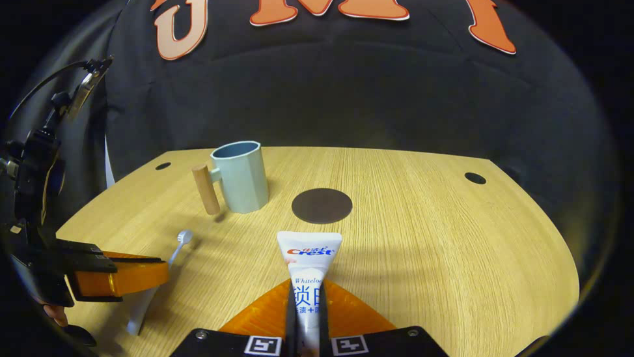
> What's the z-distance of the toothbrush at [171, 258] from the camera? A rough figure will do. Spell it out.
Nineteen centimetres.
> What's the z-distance of the dark round coaster at [321, 206] from the camera? A rough figure will do. Spell it out.
Twenty-nine centimetres.
> What's the z-distance of the desktop at [439, 265] from the camera? A rough figure will do. Spell it out.
Eighteen centimetres.
> What's the z-distance of the cup at [240, 176] from the camera? A rough figure will do. Spell it out.
Twenty-five centimetres.
> What's the z-distance of the toothpaste at [309, 262] from the camera? A rough figure will do. Spell it out.
Fourteen centimetres.
